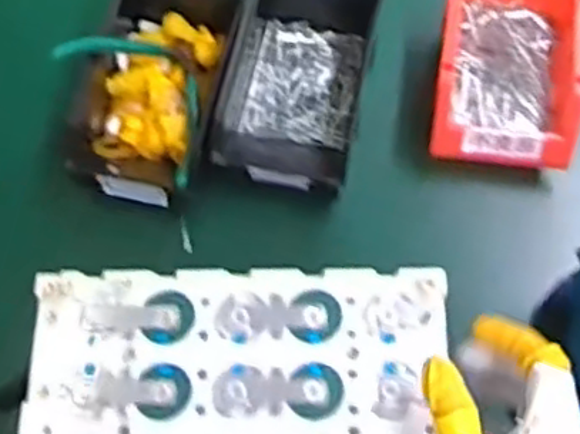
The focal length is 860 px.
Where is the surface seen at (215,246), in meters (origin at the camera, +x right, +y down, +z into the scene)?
(-0.060, 0.024, 0.696)

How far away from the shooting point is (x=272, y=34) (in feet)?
2.438

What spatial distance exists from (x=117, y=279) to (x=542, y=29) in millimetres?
414

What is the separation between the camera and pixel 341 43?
74.2 centimetres

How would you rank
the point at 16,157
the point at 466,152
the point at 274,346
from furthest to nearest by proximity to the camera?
the point at 16,157 > the point at 466,152 > the point at 274,346

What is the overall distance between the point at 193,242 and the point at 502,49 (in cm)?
29.2

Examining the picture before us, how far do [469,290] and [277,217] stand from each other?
183mm

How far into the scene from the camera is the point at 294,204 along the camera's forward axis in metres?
0.702

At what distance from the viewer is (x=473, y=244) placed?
733 mm

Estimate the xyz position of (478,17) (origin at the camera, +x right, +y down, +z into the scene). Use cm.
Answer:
(15.4, -16.3, 70.3)

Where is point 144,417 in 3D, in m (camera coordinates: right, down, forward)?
(-0.082, 0.113, 0.488)

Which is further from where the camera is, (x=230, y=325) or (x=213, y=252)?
(x=213, y=252)

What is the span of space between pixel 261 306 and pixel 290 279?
0.91 inches

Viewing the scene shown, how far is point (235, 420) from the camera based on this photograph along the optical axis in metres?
0.485

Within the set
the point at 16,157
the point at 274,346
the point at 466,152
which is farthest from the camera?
the point at 16,157

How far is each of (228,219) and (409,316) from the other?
237 mm

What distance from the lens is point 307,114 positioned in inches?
28.48

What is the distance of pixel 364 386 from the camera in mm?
490

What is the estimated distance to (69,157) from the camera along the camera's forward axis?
664 millimetres

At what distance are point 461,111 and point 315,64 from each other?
5.16 inches

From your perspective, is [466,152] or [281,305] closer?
[281,305]

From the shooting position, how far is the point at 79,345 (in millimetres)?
505
